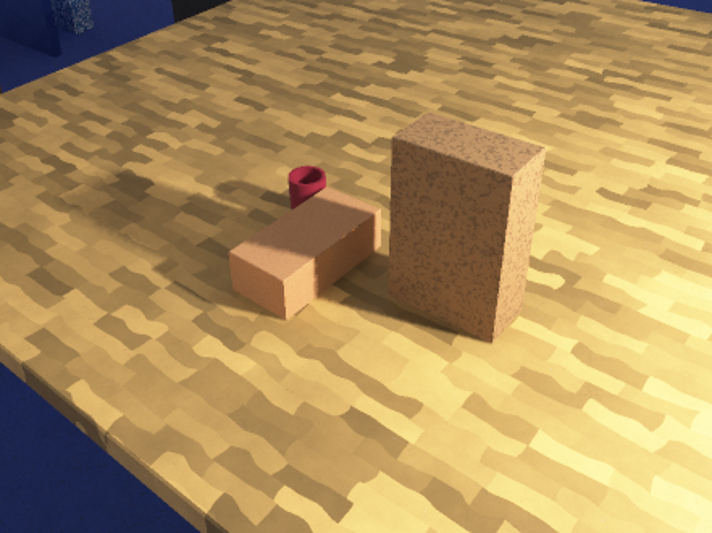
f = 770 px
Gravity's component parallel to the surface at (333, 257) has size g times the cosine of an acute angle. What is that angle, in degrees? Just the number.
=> 1
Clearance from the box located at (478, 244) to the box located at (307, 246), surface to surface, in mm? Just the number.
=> 49
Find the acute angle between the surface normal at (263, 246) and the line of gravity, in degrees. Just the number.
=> 0
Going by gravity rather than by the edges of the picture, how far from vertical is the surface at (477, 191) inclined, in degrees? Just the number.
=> 0
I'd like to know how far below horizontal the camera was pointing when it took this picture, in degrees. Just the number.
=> 38
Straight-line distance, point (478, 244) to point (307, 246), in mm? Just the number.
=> 165
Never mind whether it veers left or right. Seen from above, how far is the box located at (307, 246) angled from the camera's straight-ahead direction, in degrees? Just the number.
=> 38
